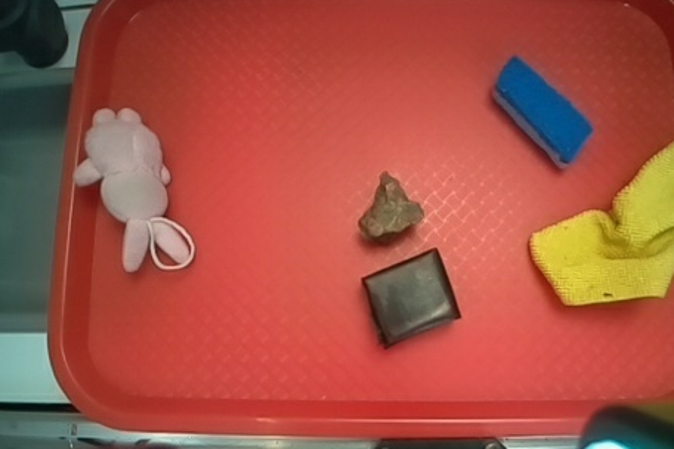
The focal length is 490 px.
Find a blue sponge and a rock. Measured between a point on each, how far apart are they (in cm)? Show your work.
Blue sponge: at (543, 110), depth ≈ 28.7 cm
Rock: at (390, 207), depth ≈ 26.7 cm
Difference across the image ≈ 10.9 cm
Depth difference = 28.7 − 26.7 = 2.0 cm
Straight-line distance = √(difference across the image² + depth difference²) = √(10.9² + 2.0²) = 11.1 cm
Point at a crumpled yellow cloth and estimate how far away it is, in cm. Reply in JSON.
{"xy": [631, 222], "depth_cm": 27.8}
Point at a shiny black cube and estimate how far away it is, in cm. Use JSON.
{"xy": [411, 297], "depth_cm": 27.3}
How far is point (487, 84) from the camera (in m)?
0.30
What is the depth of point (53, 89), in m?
0.30
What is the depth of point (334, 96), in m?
0.30
